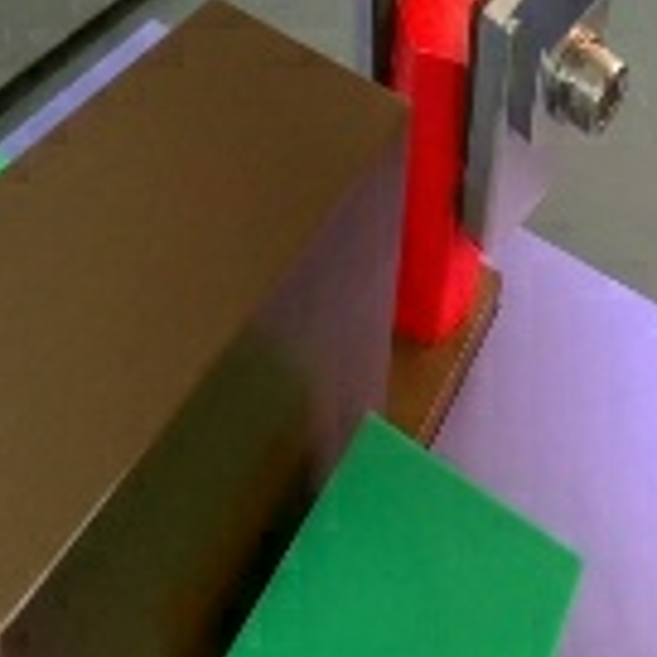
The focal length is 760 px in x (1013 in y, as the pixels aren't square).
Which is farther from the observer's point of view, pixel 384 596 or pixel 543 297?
pixel 543 297

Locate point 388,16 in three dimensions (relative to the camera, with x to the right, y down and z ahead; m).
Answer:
(0.011, -0.043, 0.137)

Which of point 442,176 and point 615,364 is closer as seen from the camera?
point 442,176

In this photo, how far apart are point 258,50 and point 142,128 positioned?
1.7 cm

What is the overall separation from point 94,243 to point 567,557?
0.188ft

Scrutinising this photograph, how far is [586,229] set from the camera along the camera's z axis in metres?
0.279

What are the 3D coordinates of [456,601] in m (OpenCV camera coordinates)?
(0.014, 0.023, 0.083)

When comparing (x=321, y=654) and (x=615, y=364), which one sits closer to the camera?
(x=321, y=654)

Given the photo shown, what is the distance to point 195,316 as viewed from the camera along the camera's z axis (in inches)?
2.77

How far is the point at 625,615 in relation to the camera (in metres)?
0.141

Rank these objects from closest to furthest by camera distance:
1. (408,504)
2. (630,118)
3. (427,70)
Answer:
(408,504), (427,70), (630,118)

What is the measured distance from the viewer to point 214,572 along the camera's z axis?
8.2cm

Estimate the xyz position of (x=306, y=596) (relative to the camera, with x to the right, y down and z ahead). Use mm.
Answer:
(-2, 22, 83)

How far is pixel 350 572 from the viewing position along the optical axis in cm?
8.5

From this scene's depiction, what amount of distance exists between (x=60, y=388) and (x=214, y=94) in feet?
0.110

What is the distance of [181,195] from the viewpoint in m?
0.079

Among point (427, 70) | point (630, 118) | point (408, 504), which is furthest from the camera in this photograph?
point (630, 118)

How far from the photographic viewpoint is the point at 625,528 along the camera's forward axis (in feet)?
0.496

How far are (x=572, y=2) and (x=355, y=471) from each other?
0.185ft

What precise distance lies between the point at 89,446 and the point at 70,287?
0.047ft

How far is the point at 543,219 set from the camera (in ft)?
0.922

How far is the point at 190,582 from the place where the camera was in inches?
3.04

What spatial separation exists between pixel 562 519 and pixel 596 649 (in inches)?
0.84
